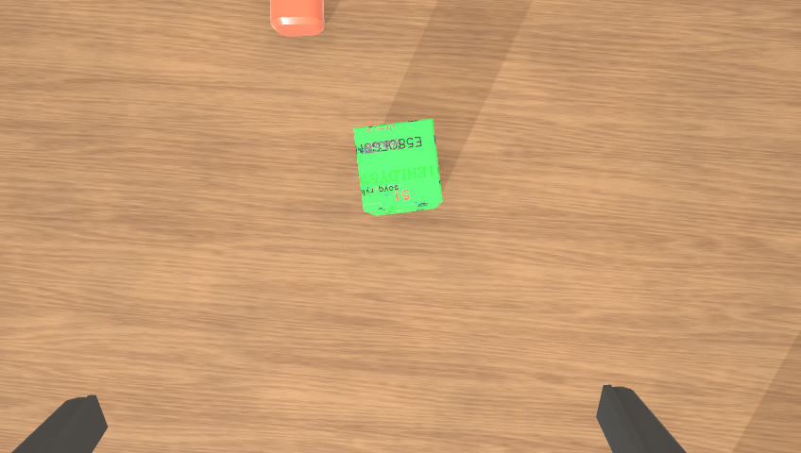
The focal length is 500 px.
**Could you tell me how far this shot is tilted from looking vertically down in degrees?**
1°.

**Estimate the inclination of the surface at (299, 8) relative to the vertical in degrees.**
89°.

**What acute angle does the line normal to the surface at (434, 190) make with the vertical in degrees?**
0°.

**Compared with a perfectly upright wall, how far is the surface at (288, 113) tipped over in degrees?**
90°.

